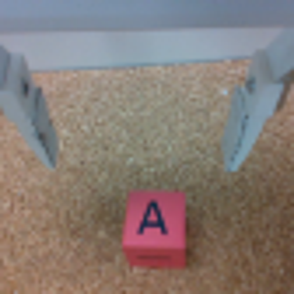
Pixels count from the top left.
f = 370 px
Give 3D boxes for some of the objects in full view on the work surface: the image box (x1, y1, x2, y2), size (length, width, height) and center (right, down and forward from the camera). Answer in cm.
- red letter cube: [122, 192, 186, 270]; [3.5, 3.3, 3.5]; [0.6, 5.2, 22.2] cm

